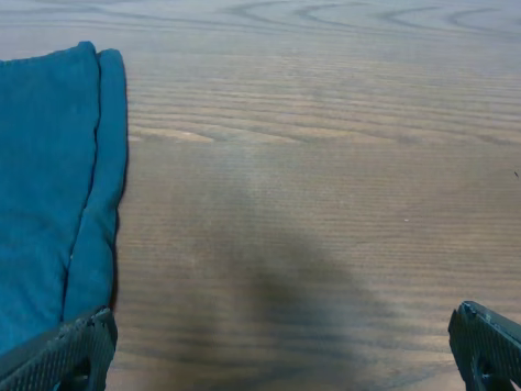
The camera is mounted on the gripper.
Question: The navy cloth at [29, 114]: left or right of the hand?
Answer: left

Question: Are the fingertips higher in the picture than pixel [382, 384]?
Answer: yes

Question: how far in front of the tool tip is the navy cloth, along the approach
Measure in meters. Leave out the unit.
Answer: 0.232

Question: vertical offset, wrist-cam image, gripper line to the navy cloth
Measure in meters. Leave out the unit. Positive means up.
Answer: +0.001

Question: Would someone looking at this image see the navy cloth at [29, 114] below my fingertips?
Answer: no

